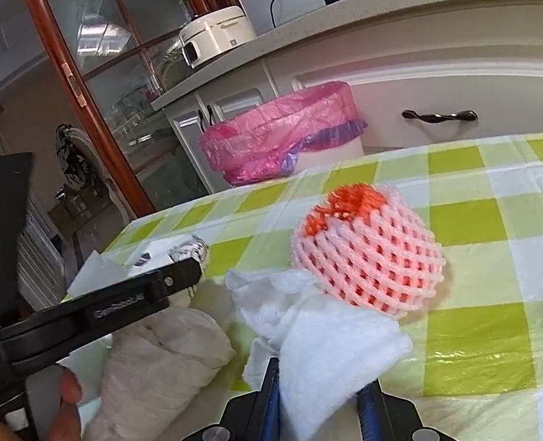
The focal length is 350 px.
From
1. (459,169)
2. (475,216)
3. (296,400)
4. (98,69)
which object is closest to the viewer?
(296,400)

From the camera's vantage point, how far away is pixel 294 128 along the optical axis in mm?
447

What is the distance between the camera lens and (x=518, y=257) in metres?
0.180

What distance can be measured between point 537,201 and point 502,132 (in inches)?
9.53

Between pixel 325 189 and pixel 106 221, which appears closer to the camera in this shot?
pixel 325 189

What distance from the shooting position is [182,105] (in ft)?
3.779

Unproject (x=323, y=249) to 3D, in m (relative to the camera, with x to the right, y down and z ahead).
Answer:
(0.027, 0.015, 0.183)

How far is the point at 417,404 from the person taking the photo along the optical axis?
5.36 inches

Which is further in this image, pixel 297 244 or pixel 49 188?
pixel 49 188

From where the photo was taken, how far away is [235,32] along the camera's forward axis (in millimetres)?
1236

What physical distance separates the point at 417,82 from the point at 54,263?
128.31 inches

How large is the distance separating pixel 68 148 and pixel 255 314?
2823 millimetres

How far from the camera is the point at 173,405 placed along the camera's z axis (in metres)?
0.176

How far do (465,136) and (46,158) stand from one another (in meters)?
5.654

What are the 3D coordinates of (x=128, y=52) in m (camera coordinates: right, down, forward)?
(-0.657, -0.775, 1.375)

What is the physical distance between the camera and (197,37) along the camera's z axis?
1.216 metres

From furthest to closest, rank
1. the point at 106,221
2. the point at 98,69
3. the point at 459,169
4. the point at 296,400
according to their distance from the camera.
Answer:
the point at 106,221
the point at 98,69
the point at 459,169
the point at 296,400

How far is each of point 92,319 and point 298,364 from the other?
0.096 m

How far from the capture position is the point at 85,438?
162 millimetres

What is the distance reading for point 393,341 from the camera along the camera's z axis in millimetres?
92

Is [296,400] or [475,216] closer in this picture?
[296,400]

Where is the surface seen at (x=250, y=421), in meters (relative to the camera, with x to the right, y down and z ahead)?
(-0.007, 0.050, 0.079)

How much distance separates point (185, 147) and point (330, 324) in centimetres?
137.8
